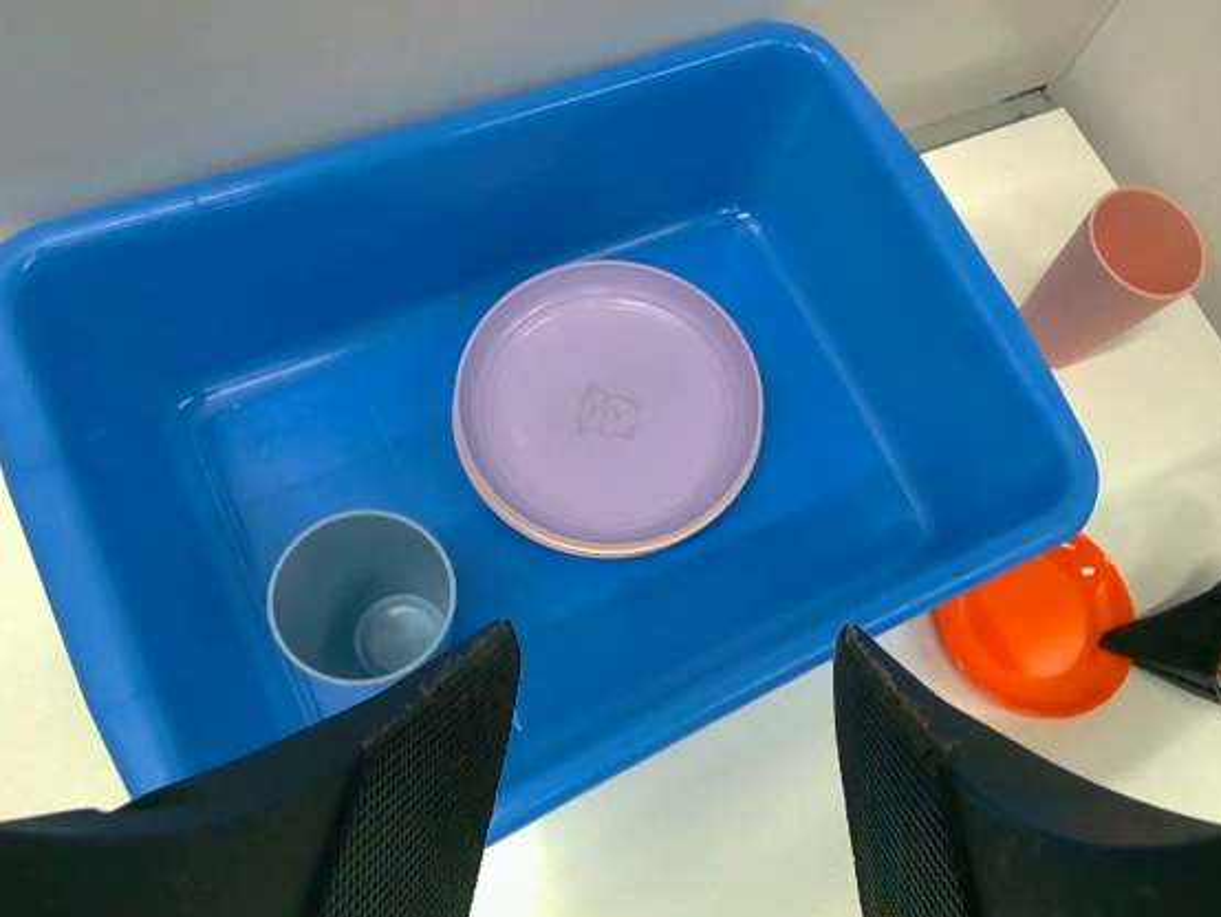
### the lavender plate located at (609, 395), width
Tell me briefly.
About 0.201 m across.

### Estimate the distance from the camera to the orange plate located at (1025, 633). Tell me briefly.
About 0.618 m from the camera.

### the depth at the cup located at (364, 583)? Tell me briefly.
0.500 m or so.

